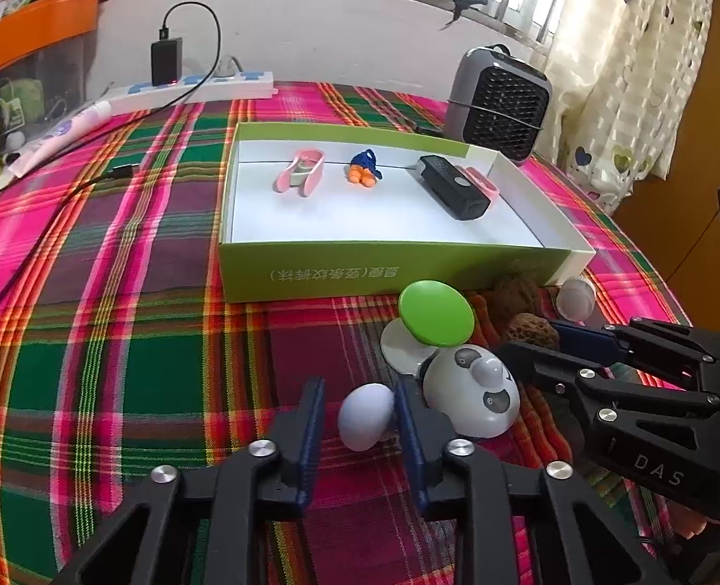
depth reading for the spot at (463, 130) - 0.31 m
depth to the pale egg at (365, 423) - 0.10 m
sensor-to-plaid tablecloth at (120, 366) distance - 0.11 m
